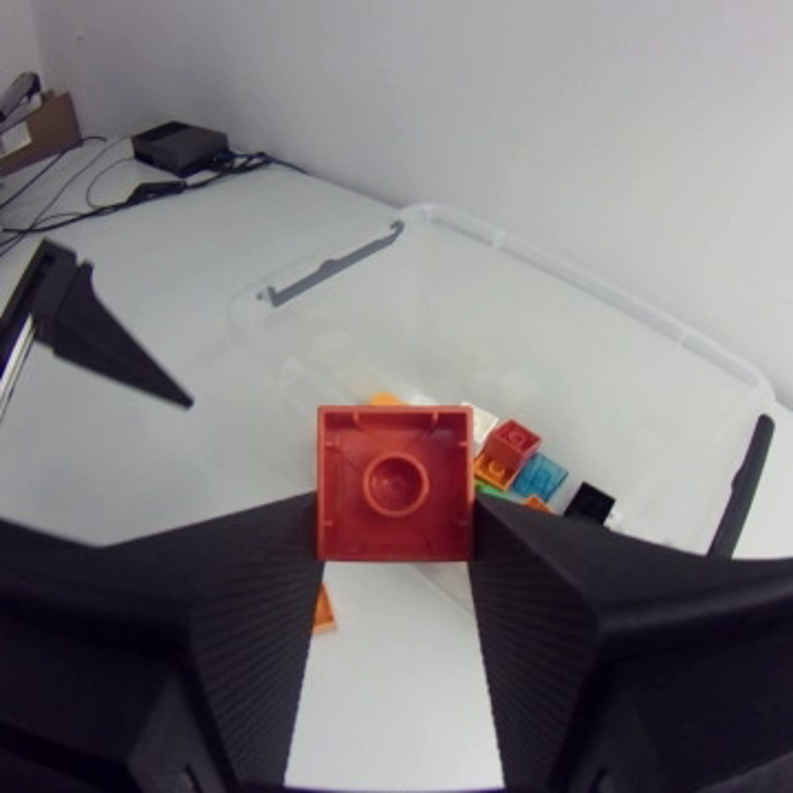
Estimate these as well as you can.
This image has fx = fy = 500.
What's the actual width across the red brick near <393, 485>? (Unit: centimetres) 3
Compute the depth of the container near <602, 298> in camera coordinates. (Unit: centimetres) 30
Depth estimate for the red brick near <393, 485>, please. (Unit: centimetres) 10
